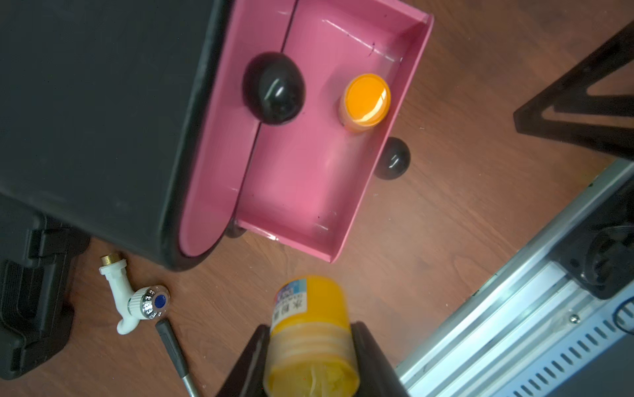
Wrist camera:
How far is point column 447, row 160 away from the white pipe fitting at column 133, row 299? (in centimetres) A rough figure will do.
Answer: 42 cm
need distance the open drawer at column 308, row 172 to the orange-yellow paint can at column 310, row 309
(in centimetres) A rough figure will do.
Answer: 17 cm
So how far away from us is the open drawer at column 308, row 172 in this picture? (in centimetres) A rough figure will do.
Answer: 24 cm
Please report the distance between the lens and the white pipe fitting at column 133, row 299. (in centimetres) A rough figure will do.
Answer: 29 cm
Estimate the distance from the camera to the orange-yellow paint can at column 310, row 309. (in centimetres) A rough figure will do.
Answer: 8 cm
